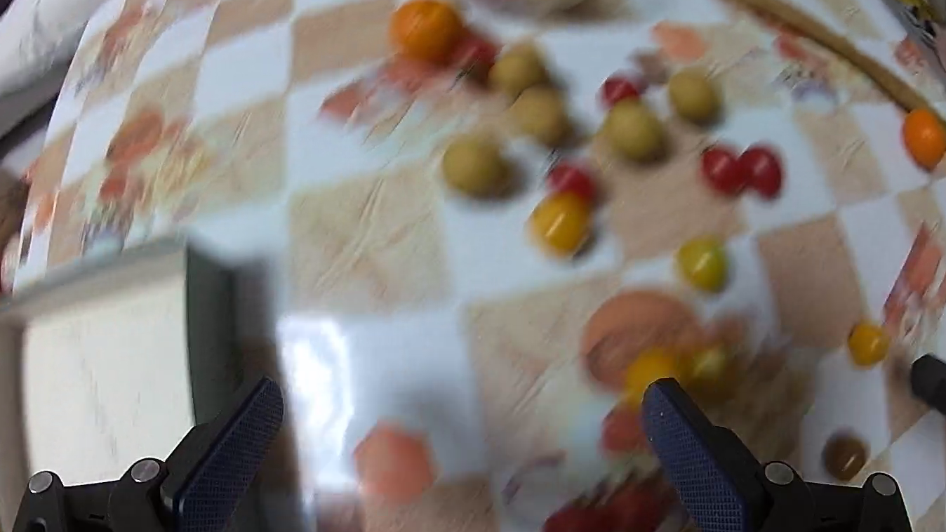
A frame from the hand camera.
(1) Tearing strips off a print of this image starting at its bottom, which of the yellow cherry tomato located at [562, 216] or the red tomato located at [578, 530] is torn away first?
Solution: the red tomato
(2) In a NumPy image array indexed as img[row, col] with row 0 at the top, is the row index of the yellow cherry tomato located at [562, 216] larger than that of the red tomato located at [578, 530]?
Solution: no
